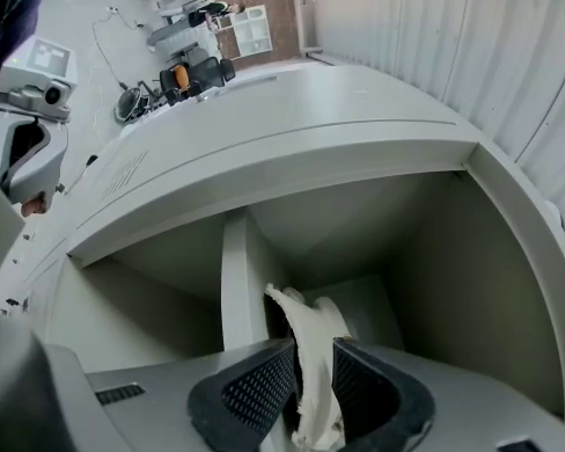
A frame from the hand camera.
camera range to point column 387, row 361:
0.056 m.
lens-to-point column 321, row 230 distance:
0.210 m.
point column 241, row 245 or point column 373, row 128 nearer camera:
Point column 373, row 128.
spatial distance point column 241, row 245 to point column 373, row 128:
0.134 m.
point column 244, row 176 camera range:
0.113 m.
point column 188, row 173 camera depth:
0.121 m.
